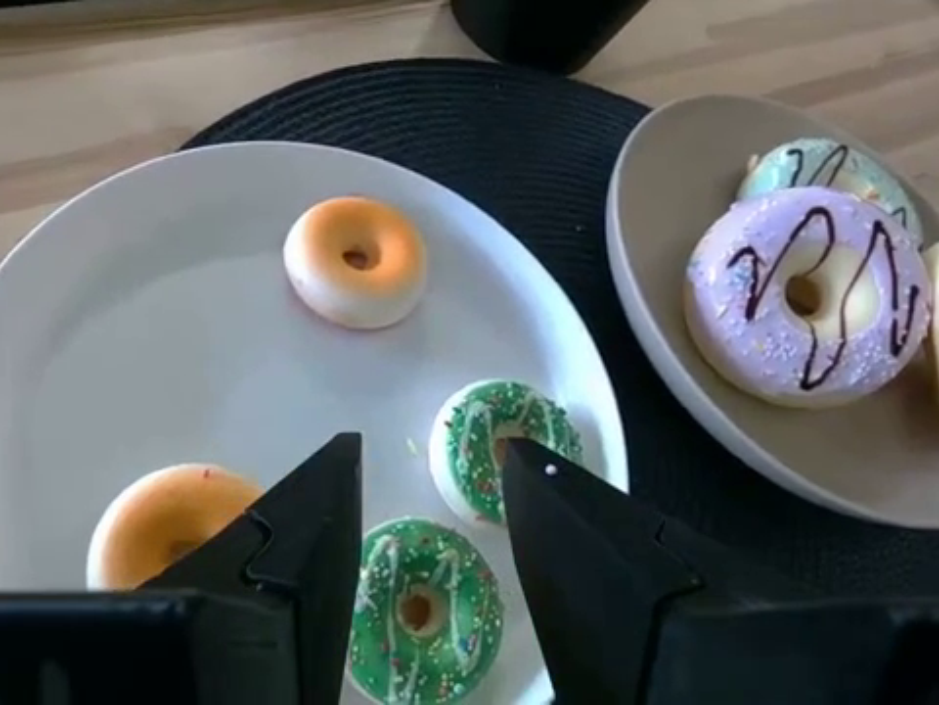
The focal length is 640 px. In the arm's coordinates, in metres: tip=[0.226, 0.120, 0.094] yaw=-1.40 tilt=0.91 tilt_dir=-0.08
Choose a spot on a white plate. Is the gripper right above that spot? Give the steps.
White plate: pixel (130, 373)
Going straight down, the gripper lands at: (327, 576)
Gap right in the image ≈ -0.066 m
Gap up in the image ≈ 0.056 m
Image right, in the arm's axes = (cos(yaw), sin(yaw)) = (cos(-1.40), sin(-1.40)) = (0.170, -0.985)
Image up, in the arm's axes = (-sin(yaw), cos(yaw)) = (0.985, 0.170)
Move = gap right * image right + gap up * image up = -0.066 * (0.170, -0.985) + 0.056 * (0.985, 0.170) = (0.044, 0.075) m
Target = tip + move = (0.226, 0.120) + (0.044, 0.075) = (0.270, 0.195) m
Distance to move = sqrt(0.044^2 + 0.075^2) = 0.087 m
Lined up (within 0.02 m)? 0.087 >= 0.02, so no
